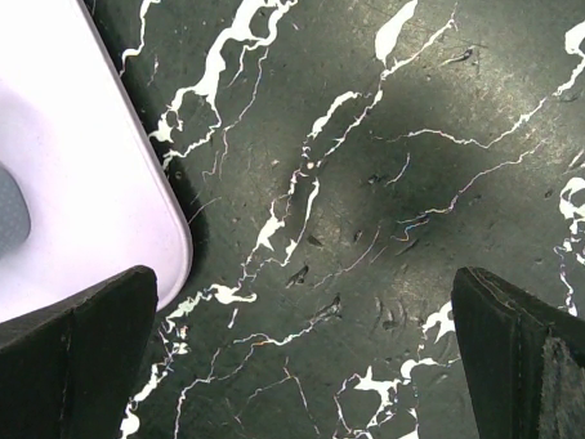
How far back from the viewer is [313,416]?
0.824 feet

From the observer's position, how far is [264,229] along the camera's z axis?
23.3 cm

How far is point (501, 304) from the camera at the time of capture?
10.8 centimetres

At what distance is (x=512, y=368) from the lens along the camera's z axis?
0.333ft

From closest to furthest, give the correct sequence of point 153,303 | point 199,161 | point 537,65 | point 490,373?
point 490,373 < point 153,303 < point 537,65 < point 199,161

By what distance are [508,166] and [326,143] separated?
7.6 centimetres

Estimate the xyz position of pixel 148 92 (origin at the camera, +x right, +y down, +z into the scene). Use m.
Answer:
(-0.063, -0.057, 0.230)

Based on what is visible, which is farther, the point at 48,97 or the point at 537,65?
the point at 48,97

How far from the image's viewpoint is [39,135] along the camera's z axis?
244 millimetres

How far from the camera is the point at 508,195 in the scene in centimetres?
20.5

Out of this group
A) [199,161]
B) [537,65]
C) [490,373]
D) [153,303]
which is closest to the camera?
[490,373]

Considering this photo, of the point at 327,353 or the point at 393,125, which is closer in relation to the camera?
the point at 393,125

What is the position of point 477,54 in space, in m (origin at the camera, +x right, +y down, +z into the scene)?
(0.073, -0.065, 0.195)

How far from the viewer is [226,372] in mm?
256

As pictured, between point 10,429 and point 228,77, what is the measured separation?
0.550 feet

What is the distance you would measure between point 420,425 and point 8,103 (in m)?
0.247

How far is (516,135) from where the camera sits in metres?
0.199

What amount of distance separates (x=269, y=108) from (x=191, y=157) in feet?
0.141

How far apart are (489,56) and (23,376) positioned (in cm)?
18.6

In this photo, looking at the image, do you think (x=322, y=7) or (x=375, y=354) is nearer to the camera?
(x=322, y=7)

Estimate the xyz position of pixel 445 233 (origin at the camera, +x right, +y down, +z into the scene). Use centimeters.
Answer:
(6.6, 0.6, 21.5)

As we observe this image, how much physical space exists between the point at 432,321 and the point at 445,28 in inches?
4.92

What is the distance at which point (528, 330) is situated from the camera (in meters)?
0.094
